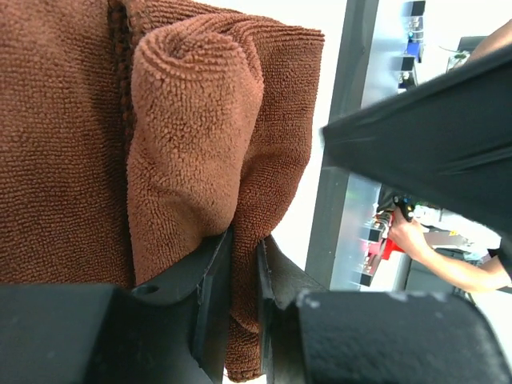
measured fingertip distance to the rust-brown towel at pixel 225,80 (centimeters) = 8
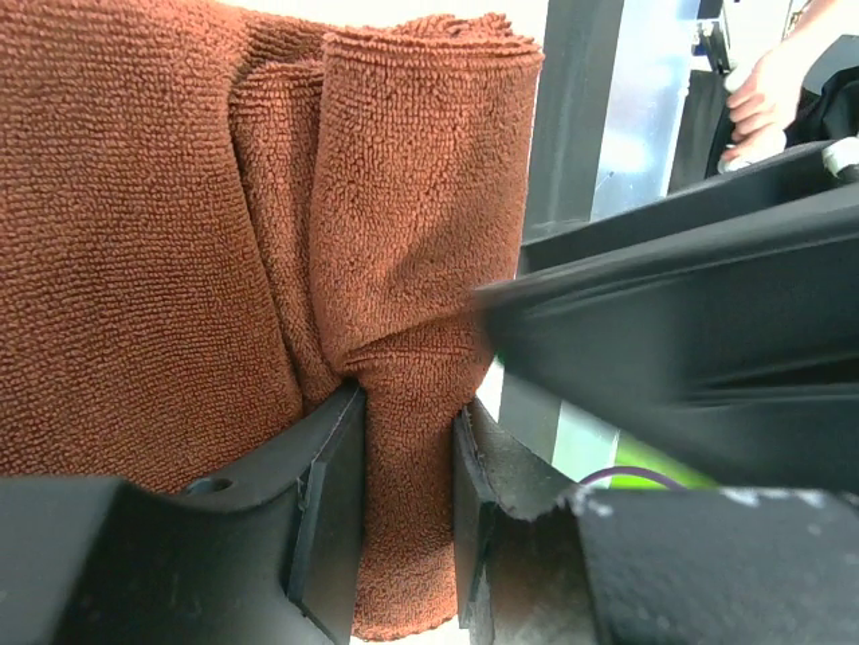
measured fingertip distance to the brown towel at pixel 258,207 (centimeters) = 7
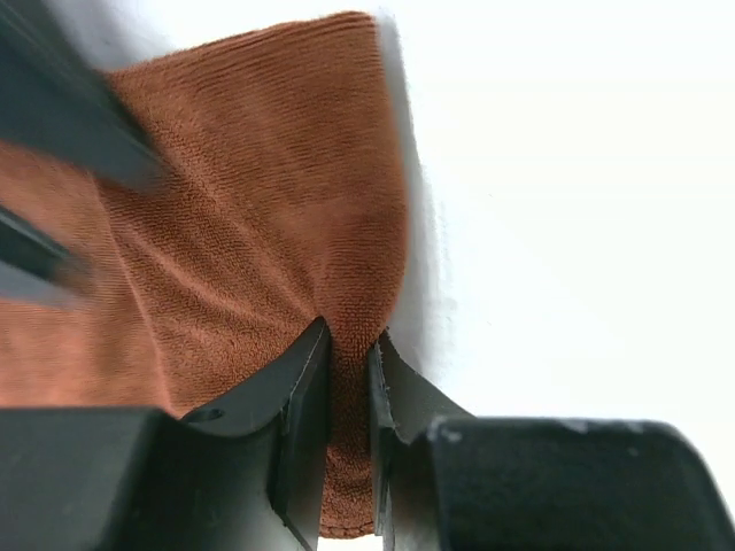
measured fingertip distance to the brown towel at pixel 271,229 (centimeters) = 4
